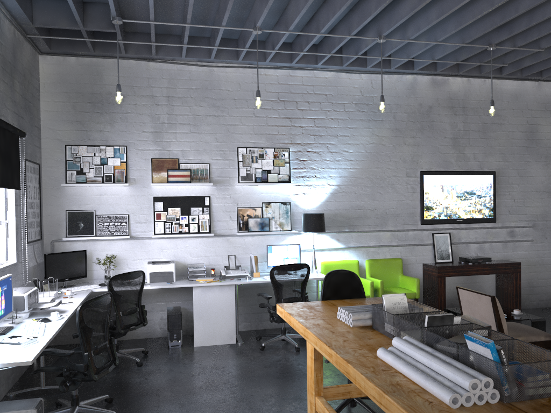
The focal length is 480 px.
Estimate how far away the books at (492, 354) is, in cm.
202.4
